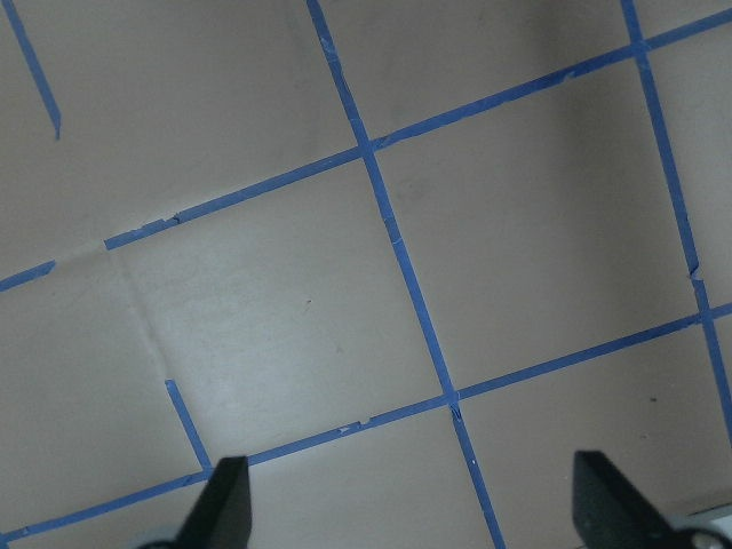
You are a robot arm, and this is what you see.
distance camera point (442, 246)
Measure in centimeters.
roughly 47.4 centimeters

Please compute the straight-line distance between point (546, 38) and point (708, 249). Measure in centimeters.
roughly 23.2 centimeters

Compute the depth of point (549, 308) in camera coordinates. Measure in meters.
roughly 0.481 meters

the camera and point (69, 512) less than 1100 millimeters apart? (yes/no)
yes

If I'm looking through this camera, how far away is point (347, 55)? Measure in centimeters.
roughly 44.6 centimeters

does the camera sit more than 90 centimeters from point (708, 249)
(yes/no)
no

